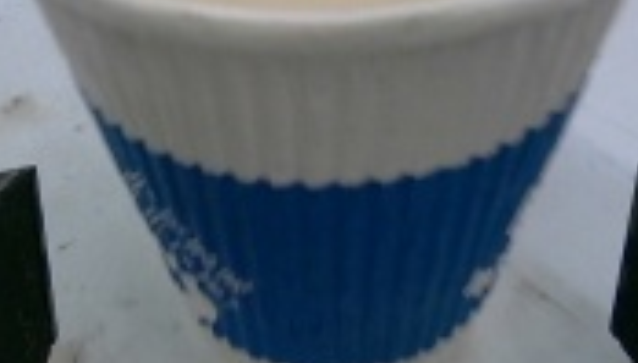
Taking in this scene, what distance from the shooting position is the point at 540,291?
161mm

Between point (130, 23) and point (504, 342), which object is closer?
point (130, 23)

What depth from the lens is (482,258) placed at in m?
0.12

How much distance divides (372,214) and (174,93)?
2.8cm

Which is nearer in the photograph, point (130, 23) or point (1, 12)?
point (130, 23)

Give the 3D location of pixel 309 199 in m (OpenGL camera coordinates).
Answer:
(-0.001, -0.002, -0.093)

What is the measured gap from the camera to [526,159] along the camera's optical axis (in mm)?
104

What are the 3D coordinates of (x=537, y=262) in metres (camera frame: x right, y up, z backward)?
(0.044, -0.017, -0.166)

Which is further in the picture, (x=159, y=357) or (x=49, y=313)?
(x=159, y=357)

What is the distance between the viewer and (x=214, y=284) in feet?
0.38

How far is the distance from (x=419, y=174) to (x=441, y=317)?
39 mm

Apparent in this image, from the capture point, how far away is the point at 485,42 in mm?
81

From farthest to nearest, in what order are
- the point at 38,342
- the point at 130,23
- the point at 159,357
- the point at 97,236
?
the point at 97,236 → the point at 159,357 → the point at 38,342 → the point at 130,23

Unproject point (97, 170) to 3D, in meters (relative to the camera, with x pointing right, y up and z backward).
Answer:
(-0.052, 0.002, -0.186)

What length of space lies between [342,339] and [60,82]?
0.12 meters

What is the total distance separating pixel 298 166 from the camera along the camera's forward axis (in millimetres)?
89

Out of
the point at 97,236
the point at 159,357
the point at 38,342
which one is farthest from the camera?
the point at 97,236

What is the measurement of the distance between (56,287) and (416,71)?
109mm

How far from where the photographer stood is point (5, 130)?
7.72 inches

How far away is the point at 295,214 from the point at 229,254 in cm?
1.5

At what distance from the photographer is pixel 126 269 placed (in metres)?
0.17

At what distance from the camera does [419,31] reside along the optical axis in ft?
0.25
